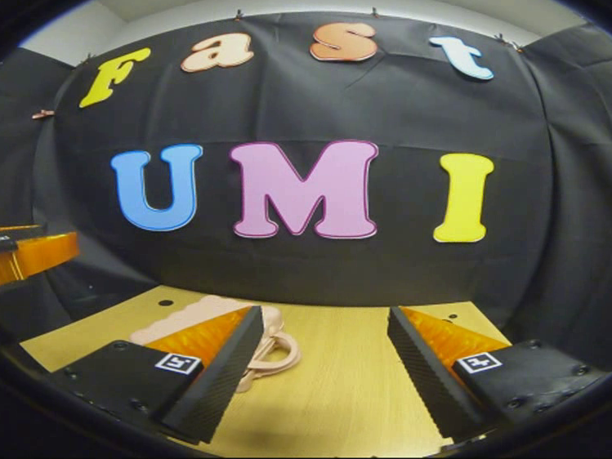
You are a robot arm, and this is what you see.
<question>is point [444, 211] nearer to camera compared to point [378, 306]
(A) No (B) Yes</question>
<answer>(B)</answer>
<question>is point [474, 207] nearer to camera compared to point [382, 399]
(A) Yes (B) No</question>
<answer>(B)</answer>
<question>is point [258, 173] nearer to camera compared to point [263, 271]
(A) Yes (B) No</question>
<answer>(A)</answer>
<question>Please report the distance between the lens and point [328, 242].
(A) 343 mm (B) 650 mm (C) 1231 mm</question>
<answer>(B)</answer>
